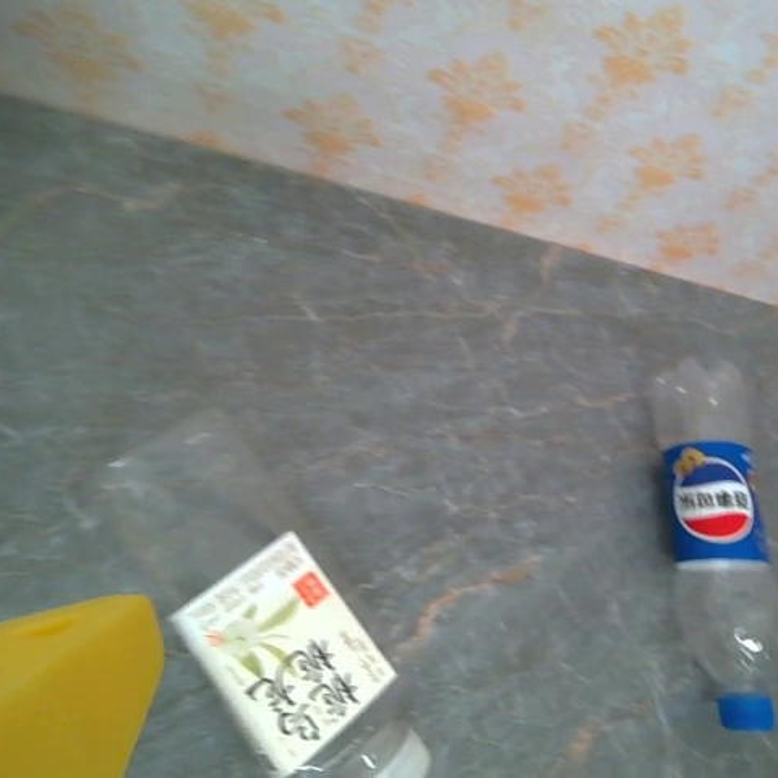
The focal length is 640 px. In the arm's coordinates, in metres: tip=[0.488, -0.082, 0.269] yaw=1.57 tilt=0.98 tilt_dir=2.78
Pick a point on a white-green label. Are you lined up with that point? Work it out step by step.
White-green label: at (277, 641)
Going straight down, the gripper lands at: (254, 665)
Gap right in the image: about 0.008 m
Gap up in the image: about 0.010 m
Image right, in the arm's axes = (cos(yaw), sin(yaw)) = (cos(1.57), sin(1.57)) = (0.001, 1.000)
Image up, in the arm's axes = (-sin(yaw), cos(yaw)) = (-1.000, 0.001)
Move = gap right * image right + gap up * image up = 0.008 * (0.001, 1.000) + 0.010 * (-1.000, 0.001) = (-0.010, 0.008) m
New position = tip + move = (0.488, -0.082) + (-0.010, 0.008) = (0.478, -0.074) m
Distance to move = sqrt((-0.010)^2 + 0.008^2) = 0.013 m
Lined up (within 0.02 m)? 0.013 < 0.02, so yes
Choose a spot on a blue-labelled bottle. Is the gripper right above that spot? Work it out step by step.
Blue-labelled bottle: at (728, 595)
Going straight down, the gripper lands at: (254, 665)
Gap right in the image: about 0.271 m
Gap up in the image: about 0.041 m
Image right, in the arm's axes = (cos(yaw), sin(yaw)) = (cos(1.57), sin(1.57)) = (0.001, 1.000)
Image up, in the arm's axes = (-sin(yaw), cos(yaw)) = (-1.000, 0.001)
Move = gap right * image right + gap up * image up = 0.271 * (0.001, 1.000) + 0.041 * (-1.000, 0.001) = (-0.041, 0.271) m
New position = tip + move = (0.488, -0.082) + (-0.041, 0.271) = (0.447, 0.189) m
Distance to move = sqrt((-0.041)^2 + 0.271^2) = 0.274 m
Lined up (within 0.02 m)? 0.274 >= 0.02, so no
